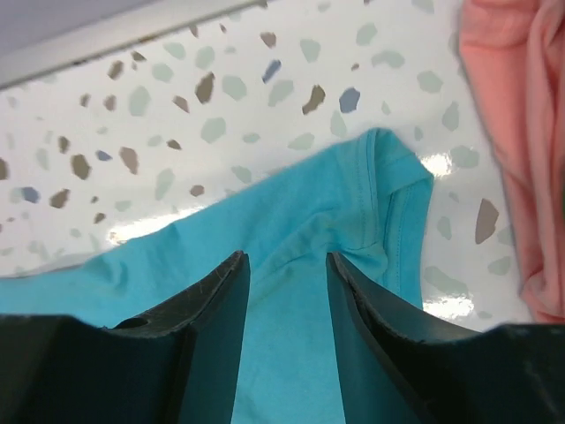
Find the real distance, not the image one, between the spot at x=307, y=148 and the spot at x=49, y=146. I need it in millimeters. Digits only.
193
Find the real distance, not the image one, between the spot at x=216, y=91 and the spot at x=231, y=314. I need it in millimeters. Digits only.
170
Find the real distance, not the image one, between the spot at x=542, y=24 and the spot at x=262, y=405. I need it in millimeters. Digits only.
282
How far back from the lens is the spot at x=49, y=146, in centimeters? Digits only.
25.6
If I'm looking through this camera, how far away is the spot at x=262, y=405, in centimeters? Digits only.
24.6
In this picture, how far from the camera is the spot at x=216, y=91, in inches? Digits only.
9.1
